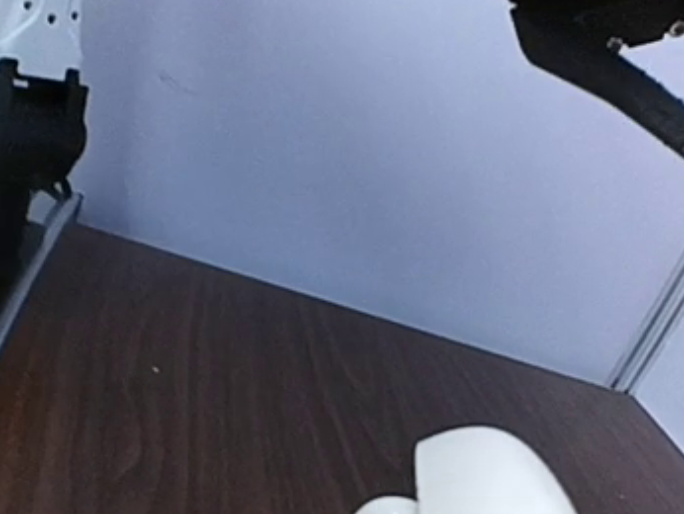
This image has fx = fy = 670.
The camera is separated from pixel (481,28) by 64.6 cm.
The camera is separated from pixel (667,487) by 58.6 cm.
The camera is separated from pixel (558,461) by 55.1 cm.
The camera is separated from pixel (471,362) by 67.5 cm.
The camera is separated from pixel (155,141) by 62.9 cm.
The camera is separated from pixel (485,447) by 8.1 cm.
